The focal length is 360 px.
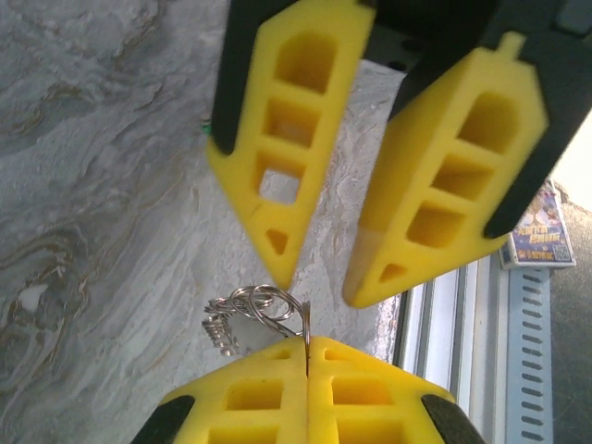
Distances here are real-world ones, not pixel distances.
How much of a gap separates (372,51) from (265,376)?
0.328 ft

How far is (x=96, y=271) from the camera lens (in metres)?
0.29

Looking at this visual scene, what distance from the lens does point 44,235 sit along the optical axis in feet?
0.99

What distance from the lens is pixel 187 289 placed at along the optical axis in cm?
29.8

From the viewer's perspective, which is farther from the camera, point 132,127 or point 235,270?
point 132,127

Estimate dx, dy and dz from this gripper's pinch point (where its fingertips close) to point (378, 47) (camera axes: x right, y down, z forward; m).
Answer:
(0.023, -0.089, 0.019)

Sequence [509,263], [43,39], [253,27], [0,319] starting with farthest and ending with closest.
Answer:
1. [43,39]
2. [509,263]
3. [0,319]
4. [253,27]

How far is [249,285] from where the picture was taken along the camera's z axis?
0.998 ft

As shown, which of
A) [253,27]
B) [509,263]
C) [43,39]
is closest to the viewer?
[253,27]

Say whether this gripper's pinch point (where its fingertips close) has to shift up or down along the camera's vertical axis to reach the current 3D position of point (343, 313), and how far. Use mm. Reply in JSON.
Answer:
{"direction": "down", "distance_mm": 41}

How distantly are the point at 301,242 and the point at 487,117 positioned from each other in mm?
47

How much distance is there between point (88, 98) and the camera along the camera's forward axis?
0.35 m

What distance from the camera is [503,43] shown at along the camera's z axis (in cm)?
6.4

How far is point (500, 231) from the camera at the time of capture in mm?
77

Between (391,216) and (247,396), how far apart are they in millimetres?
48

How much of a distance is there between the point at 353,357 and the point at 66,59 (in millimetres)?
425

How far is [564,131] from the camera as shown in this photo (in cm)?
6.9

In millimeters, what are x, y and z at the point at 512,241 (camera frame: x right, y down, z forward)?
(190, 17, 323)

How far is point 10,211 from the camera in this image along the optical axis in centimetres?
30.4

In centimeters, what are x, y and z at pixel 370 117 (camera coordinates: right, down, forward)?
(7.3, -10.9, 37.9)

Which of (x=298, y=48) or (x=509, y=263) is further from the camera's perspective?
(x=509, y=263)

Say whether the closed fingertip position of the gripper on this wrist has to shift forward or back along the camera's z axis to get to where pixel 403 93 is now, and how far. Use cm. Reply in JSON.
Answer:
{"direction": "forward", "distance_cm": 1.8}

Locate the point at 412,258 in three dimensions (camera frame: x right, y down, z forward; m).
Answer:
(0.025, 0.008, 0.081)

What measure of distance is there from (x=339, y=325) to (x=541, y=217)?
0.21 meters

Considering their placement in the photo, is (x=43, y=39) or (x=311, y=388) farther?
(x=43, y=39)

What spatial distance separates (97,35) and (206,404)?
43.8 cm

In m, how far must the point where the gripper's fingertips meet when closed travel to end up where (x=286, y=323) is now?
0.21
